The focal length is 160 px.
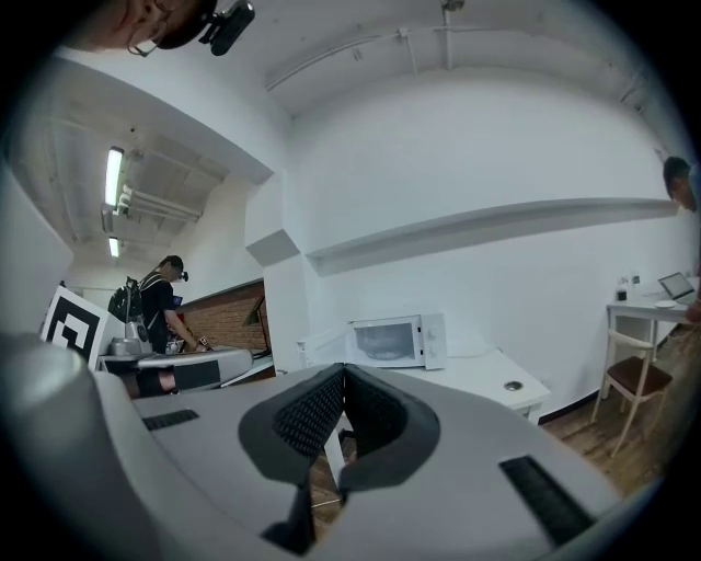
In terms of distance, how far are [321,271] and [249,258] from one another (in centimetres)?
73.7

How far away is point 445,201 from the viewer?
0.773 m

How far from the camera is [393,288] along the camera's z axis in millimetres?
1016

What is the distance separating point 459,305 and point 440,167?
2.674 feet

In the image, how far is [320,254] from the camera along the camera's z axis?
3.778 ft

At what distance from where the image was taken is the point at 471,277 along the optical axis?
0.845 m

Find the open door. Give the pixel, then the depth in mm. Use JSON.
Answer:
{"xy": [321, 348], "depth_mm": 565}

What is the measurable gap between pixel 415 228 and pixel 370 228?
26.6 centimetres

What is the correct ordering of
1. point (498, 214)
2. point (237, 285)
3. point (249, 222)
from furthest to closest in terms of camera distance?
1. point (237, 285)
2. point (249, 222)
3. point (498, 214)

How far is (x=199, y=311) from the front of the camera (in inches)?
81.03

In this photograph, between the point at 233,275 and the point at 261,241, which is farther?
the point at 233,275

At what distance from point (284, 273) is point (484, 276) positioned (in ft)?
4.241

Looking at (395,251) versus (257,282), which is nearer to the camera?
(395,251)

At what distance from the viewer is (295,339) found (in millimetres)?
1061

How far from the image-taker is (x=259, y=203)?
107.0 cm

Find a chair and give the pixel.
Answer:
(634, 384)

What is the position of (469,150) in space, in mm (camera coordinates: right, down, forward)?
(714, -781, 711)

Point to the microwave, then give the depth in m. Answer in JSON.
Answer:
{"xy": [395, 340], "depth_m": 0.803}

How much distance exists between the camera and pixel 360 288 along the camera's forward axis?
1097 mm

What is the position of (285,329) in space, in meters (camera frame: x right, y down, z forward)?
(-0.457, 0.343, 1.099)
